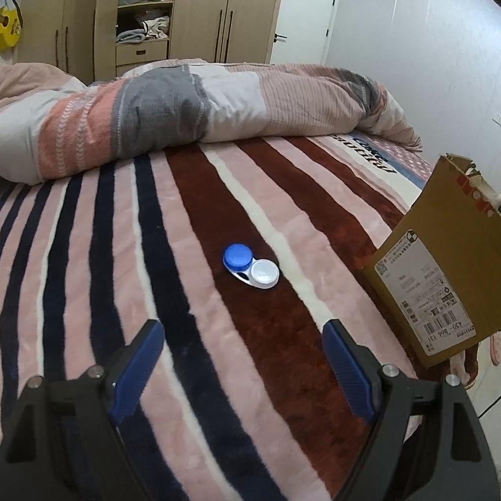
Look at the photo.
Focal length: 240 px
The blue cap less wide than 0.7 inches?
no

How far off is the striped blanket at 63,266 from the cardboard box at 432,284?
16.2 inches

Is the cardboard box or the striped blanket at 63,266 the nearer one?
the cardboard box

